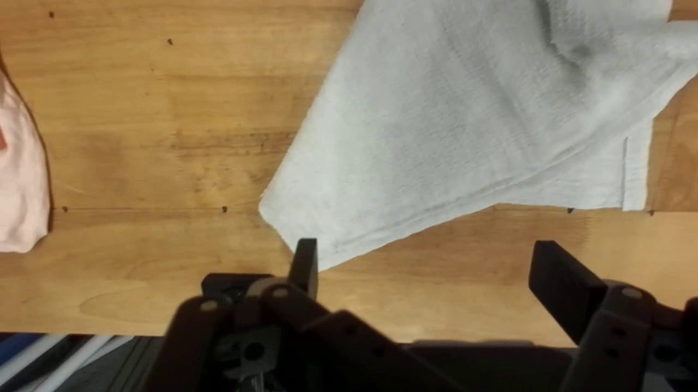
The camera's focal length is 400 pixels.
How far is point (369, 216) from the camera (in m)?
0.35
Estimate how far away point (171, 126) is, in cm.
33.5
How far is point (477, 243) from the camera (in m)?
0.35
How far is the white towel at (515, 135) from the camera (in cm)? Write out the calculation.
Physical size: about 27.1 cm
Opposite edges: (296, 135), (651, 135)
Apparent size = 651 - 296 = 355 px
Depth = focal length * physical size / apparent size = 400 * 27.1 / 355 = 30.5 cm
